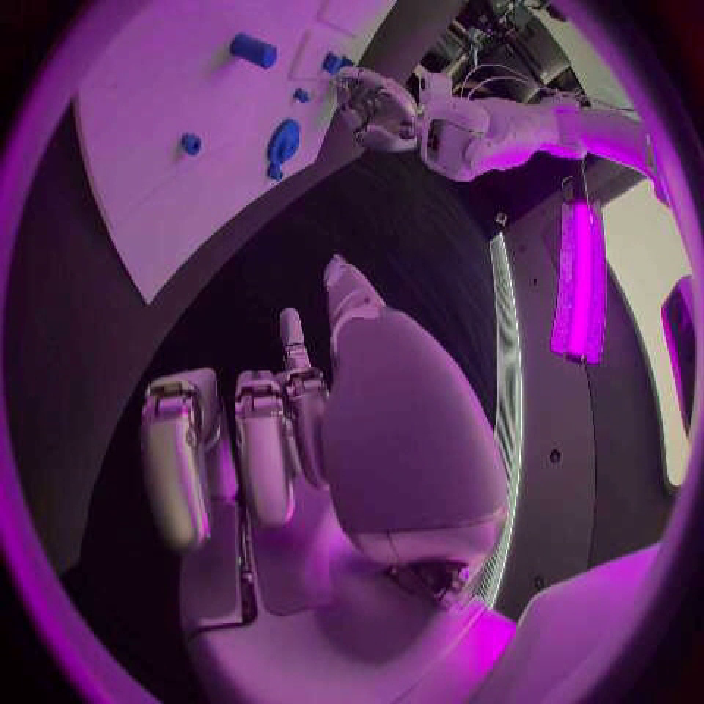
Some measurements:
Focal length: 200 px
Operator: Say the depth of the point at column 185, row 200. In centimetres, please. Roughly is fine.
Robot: In this image, the depth of the point at column 185, row 200 is roughly 14 centimetres.
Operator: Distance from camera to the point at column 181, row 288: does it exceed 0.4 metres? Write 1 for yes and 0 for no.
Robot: 0
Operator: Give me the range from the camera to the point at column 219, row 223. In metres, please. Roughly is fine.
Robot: The camera is separated from the point at column 219, row 223 by 0.22 metres.
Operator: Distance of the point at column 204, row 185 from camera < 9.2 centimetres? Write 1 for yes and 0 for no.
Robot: 0
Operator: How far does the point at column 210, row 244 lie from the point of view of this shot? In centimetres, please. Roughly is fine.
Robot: The point at column 210, row 244 is at a depth of 25 centimetres.
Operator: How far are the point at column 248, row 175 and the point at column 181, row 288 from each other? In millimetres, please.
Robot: Measured point to point, the point at column 248, row 175 and the point at column 181, row 288 are 165 millimetres apart.
